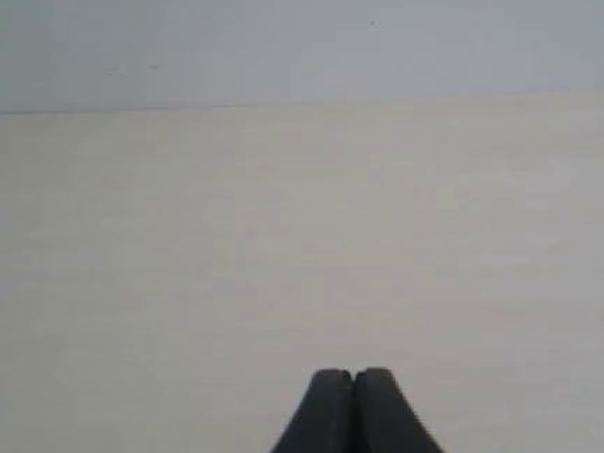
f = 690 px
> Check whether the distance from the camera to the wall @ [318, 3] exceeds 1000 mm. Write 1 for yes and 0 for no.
0
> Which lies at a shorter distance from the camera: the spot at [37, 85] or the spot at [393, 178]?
the spot at [393, 178]
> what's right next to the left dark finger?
the right dark finger is right next to it.
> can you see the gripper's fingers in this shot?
yes, both of them
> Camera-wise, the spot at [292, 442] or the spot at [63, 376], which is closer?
the spot at [292, 442]
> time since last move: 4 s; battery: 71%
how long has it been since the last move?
4 seconds
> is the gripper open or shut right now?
it looks shut, with the two finger tips together.
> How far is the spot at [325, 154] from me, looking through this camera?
594 mm
